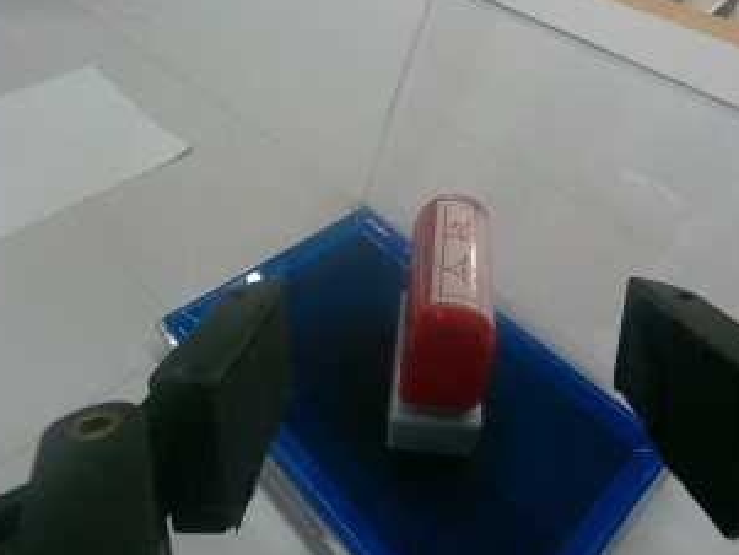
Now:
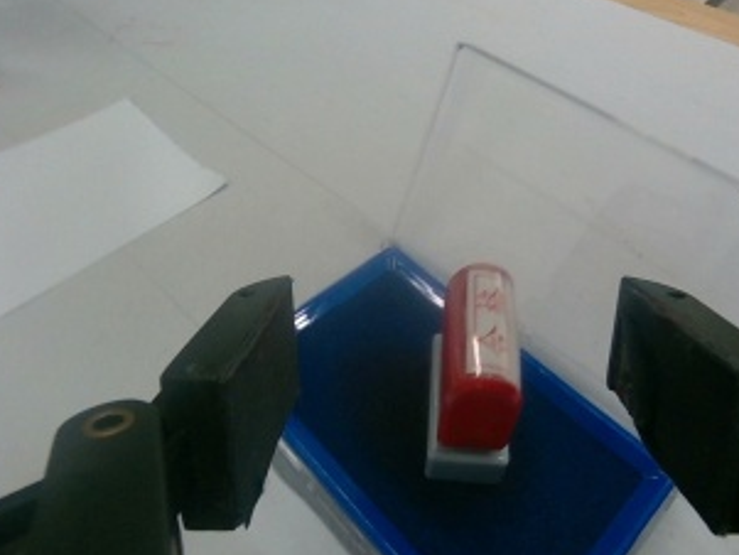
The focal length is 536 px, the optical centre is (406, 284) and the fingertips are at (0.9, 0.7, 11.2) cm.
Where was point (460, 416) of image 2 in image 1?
[424, 361]
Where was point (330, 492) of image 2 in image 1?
[280, 465]
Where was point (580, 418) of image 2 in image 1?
[561, 383]
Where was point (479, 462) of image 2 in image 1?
[448, 426]
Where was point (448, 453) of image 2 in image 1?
[412, 415]
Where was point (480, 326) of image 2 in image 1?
[449, 256]
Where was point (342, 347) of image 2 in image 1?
[301, 308]
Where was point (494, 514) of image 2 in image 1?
[464, 488]
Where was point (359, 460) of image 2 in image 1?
[314, 427]
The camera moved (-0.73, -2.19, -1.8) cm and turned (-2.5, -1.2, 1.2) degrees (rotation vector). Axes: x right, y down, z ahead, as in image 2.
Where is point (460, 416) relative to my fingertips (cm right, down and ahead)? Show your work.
Same point in image 1: (424, 361)
Lens distortion: small
Corrected for the turn = (424, 361) rotated by (2.5, 1.2, -1.2) degrees = (436, 337)
Disparity in y = 337 − 416 = -79 px
Pixels from centre = 337 − 284 = 53 px
Depth = (focal length × move down − pixels from centre × move ahead) ÷ disparity = (536 × (-2.19) − 53 × (-1.8)) ÷ (-79) = (-1173.84 − (-95.4)) ÷ (-79) = -1078.44 ÷ (-79) = 13.7 cm
Right of the camera = (x − centre x) × depth ÷ focal length = (460 − 406) × 13.7 ÷ 536 = 1.4 cm
Down from the camera = (y − centre y) × depth ÷ focal length = (416 − 284) × 13.7 ÷ 536 = 3.4 cm
From the fingertips = (right, down, depth) − fingertips = (1.4, 3.4, 13.7) − (0.9, 0.7, 11.2) = (0.5, 2.7, 2.5) cm
Between the fingers? no
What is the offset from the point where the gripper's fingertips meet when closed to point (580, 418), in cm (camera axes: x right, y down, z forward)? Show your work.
Same point in image 1: (561, 383)
Lens distortion: small
Corrected for the turn = (561, 383) rotated by (2.5, 1.2, -1.2) degrees = (574, 356)
Disparity in y = 356 − 418 = -62 px
Pixels from centre = 356 − 284 = 72 px
Depth = (focal length × move down − pixels from centre × move ahead) ÷ disparity = (536 × (-2.19) − 72 × (-1.8)) ÷ (-62) = (-1173.84 − (-129.6)) ÷ (-62) = -1044.24 ÷ (-62) = 16.8 cm
Right of the camera = (x − centre x) × depth ÷ focal length = (580 − 406) × 16.8 ÷ 536 = 5.5 cm
Down from the camera = (y − centre y) × depth ÷ focal length = (418 − 284) × 16.8 ÷ 536 = 4.2 cm
From the fingertips = (right, down, depth) − fingertips = (5.5, 4.2, 16.8) − (0.9, 0.7, 11.2) = (4.6, 3.5, 5.6) cm
Between the fingers? no
